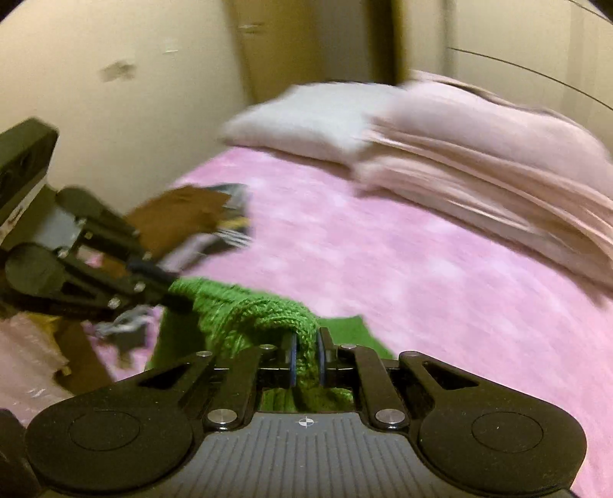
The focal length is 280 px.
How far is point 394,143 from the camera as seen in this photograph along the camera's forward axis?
2.010ft

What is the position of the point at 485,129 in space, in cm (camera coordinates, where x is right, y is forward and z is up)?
(40.0, 46.6, 27.9)

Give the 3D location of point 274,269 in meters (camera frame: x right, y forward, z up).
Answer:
(-0.055, 0.609, -0.024)

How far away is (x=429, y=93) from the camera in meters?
0.554

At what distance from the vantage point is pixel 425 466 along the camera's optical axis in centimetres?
3.9

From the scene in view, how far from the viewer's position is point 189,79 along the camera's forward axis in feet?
4.409

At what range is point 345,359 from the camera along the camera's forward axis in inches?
3.68

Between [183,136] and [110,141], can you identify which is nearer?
[110,141]

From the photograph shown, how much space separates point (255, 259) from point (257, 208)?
7.29 inches

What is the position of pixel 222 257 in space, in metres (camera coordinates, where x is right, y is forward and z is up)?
(-0.182, 0.654, 0.004)

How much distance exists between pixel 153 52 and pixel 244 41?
0.603 metres

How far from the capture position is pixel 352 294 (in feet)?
1.770

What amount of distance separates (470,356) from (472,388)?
0.450 meters

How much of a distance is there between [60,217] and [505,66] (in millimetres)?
1953

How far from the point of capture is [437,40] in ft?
3.685

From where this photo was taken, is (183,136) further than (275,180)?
Yes

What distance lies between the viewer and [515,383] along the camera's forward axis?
1.147 feet

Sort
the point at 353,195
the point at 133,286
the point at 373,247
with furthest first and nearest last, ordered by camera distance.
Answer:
the point at 353,195
the point at 373,247
the point at 133,286

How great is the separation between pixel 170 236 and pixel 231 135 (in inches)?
22.50

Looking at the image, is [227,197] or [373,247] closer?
[373,247]

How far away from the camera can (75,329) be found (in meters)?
1.169

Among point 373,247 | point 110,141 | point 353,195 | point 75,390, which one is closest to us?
point 373,247

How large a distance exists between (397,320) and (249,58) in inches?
71.50
